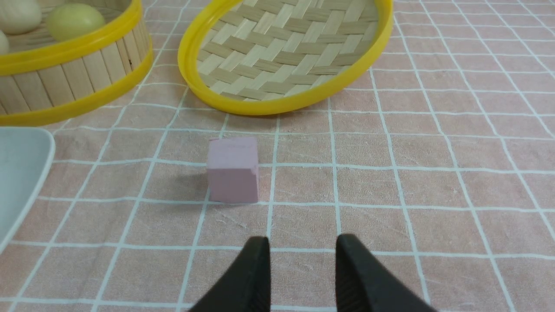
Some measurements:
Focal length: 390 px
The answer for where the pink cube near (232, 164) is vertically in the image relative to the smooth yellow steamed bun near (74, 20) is down.
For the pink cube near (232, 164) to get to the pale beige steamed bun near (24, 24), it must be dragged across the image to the left.
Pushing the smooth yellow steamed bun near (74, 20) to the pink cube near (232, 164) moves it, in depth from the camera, closer
